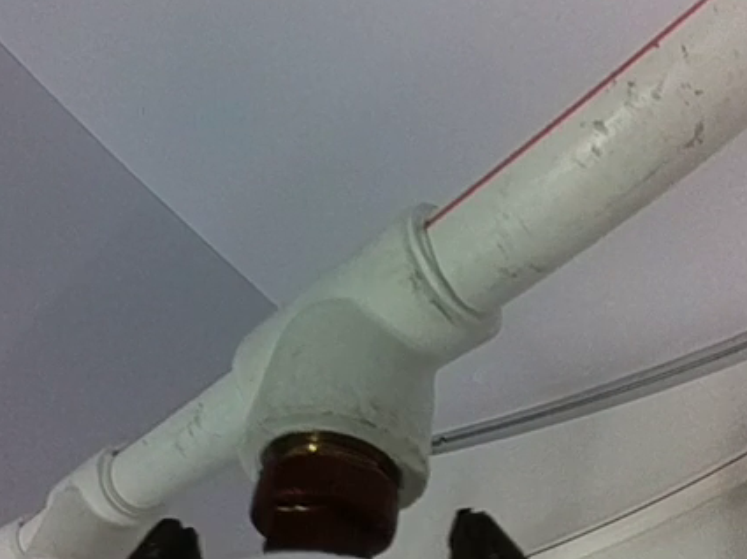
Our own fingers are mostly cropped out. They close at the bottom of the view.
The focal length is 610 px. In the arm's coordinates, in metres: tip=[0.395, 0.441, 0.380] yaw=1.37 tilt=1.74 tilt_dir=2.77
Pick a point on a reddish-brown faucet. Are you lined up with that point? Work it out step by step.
Reddish-brown faucet: pixel (327, 493)
Where the gripper would land, going straight down: (348, 554)
Error right in the picture ≈ 0.002 m
Error up in the picture ≈ 0.010 m
Picture right, in the arm's axes = (cos(yaw), sin(yaw)) = (cos(1.37), sin(1.37)) = (0.199, 0.980)
Picture up, in the arm's axes = (-sin(yaw), cos(yaw)) = (-0.980, 0.199)
Move = error right · picture right + error up · picture up = 0.002 · (0.199, 0.980) + 0.010 · (-0.980, 0.199) = (-0.009, 0.004) m
Goal = tip + move = (0.395, 0.441) + (-0.009, 0.004) = (0.386, 0.445) m
Distance to move = √((-0.009)² + 0.004²) = 0.010 m
Lined up (within 0.02 m)? 0.010 < 0.02, so yes
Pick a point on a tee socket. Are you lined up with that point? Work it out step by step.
Tee socket: pixel (338, 368)
Where the gripper would land, going straight down: (348, 554)
Error right in the picture ≈ 0.015 m
Error up in the picture ≈ 0.031 m
Picture right, in the arm's axes = (cos(yaw), sin(yaw)) = (cos(1.37), sin(1.37)) = (0.199, 0.980)
Picture up, in the arm's axes = (-sin(yaw), cos(yaw)) = (-0.980, 0.199)
Move = error right · picture right + error up · picture up = 0.015 · (0.199, 0.980) + 0.031 · (-0.980, 0.199) = (-0.027, 0.021) m
Goal = tip + move = (0.395, 0.441) + (-0.027, 0.021) = (0.368, 0.462) m
Distance to move = √((-0.027)² + 0.021²) = 0.034 m
Lined up (within 0.02 m)? 0.034 ≥ 0.02, so no
